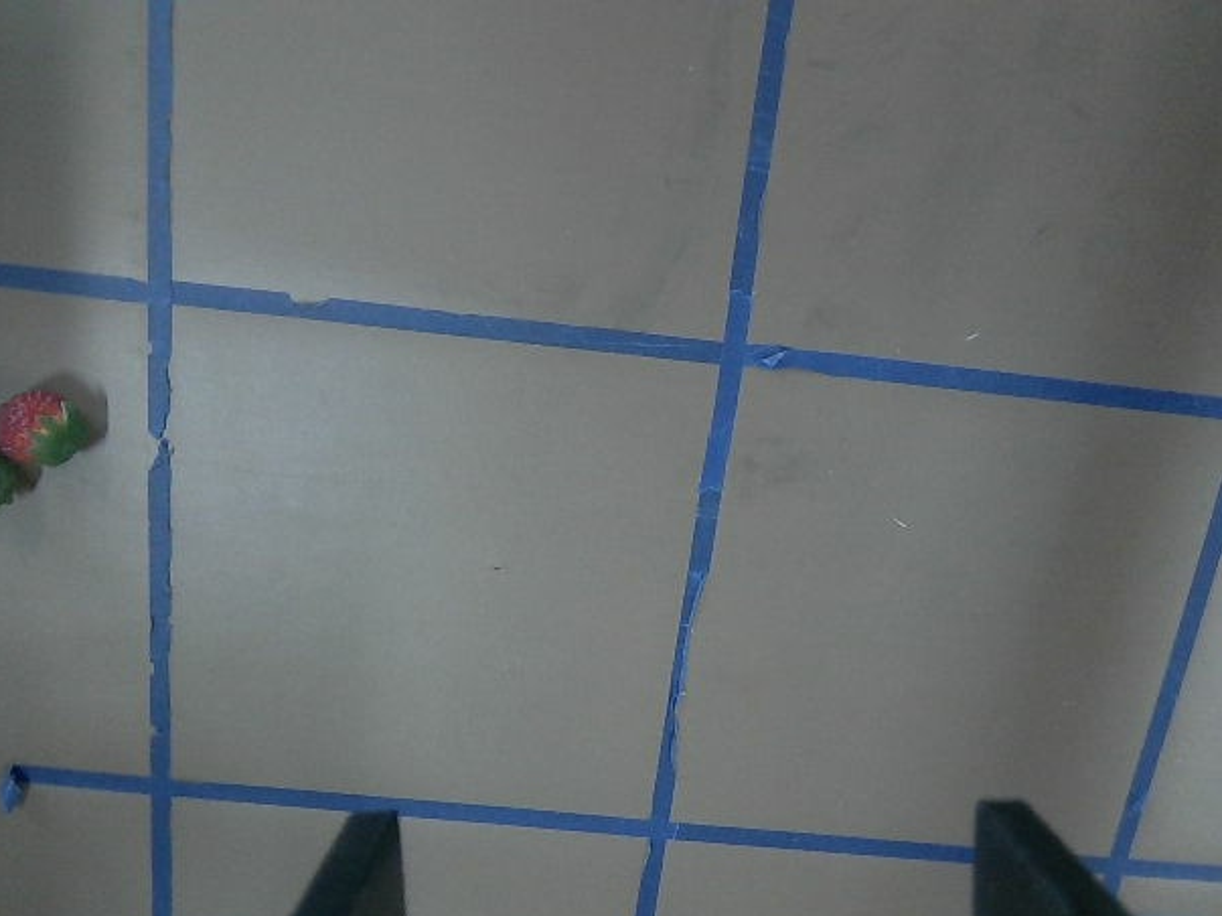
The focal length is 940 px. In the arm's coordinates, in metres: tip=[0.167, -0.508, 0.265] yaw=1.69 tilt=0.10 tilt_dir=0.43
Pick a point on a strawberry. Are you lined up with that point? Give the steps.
Strawberry: at (43, 426)
Spot straight below the gripper: (625, 502)
Error right in the picture ≈ -0.236 m
Error up in the picture ≈ 0.044 m
Picture right, in the arm's axes = (cos(yaw), sin(yaw)) = (cos(1.69), sin(1.69)) = (-0.119, 0.993)
Picture up, in the arm's axes = (-sin(yaw), cos(yaw)) = (-0.993, -0.119)
Move = error right × picture right + error up × picture up = -0.236 × (-0.119, 0.993) + 0.044 × (-0.993, -0.119) = (-0.016, -0.240) m
Goal = tip + move = (0.167, -0.508) + (-0.016, -0.240) = (0.151, -0.748) m
Length of the move = √((-0.016)² + (-0.240)²) = 0.241 m
Lined up (within 0.02 m)? 0.241 ≥ 0.02, so no
